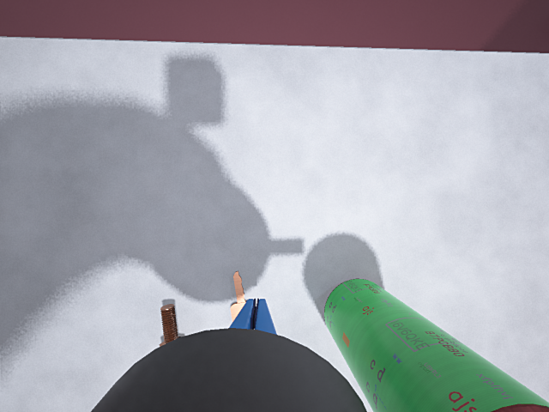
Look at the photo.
The spot at pixel (129, 357) lies at roughly 19 cm from the camera.
Looking at the can at (415, 358) and the key at (239, 296), the one further back is the key.
Seen from the camera, the bolt at (169, 324) lies at a depth of 18 cm.
Along the camera's viewing axis, the spot at pixel (539, 209) is 21 cm out.
In camera coordinates, the spot at pixel (309, 145) has a depth of 20 cm.
A straight line from the key at (239, 296) to the bolt at (169, 324) would be 5 cm long.
The distance from the camera to the spot at pixel (119, 121) is 19 cm.
